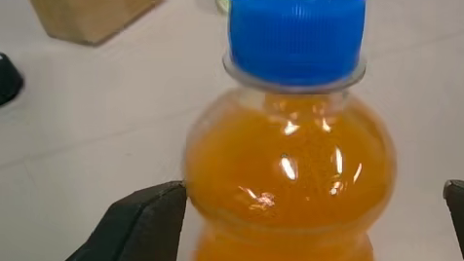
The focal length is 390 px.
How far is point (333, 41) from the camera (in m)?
0.07
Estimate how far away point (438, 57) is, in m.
0.32
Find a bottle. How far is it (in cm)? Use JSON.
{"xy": [290, 160], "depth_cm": 8.3}
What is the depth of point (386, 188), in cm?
10.7
